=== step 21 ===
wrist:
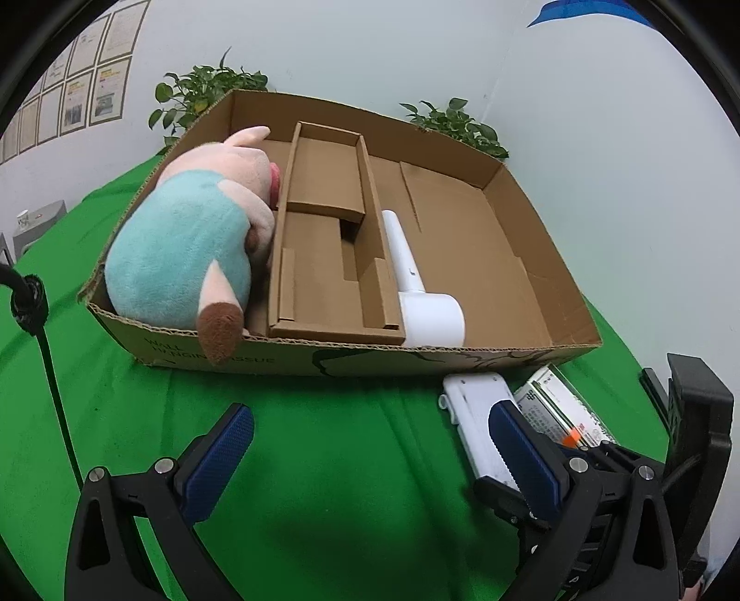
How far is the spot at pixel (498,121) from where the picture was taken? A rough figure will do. Approx. 42 in.
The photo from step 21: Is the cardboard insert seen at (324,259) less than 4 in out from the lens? Nope.
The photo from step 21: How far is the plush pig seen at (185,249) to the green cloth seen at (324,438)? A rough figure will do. Approx. 6 in.
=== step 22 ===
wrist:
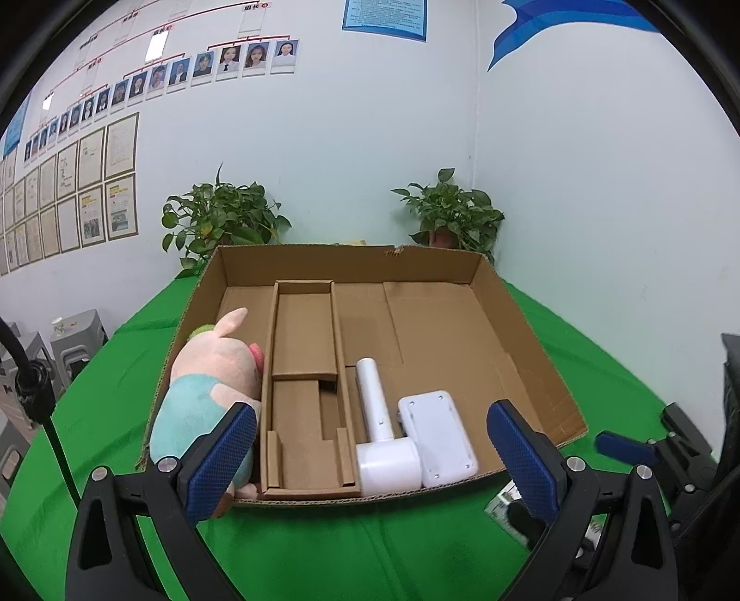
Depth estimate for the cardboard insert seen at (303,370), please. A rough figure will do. Approx. 13 in.
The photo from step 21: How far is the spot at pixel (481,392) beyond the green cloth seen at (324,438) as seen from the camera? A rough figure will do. Approx. 2 in.
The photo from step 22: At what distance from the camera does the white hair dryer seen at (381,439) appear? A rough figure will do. Approx. 11 in.
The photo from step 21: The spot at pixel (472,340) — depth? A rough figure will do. Approx. 12 in.
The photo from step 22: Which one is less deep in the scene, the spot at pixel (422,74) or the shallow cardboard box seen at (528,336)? The shallow cardboard box seen at (528,336).
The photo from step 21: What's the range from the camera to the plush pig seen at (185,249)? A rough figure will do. Approx. 5 in.
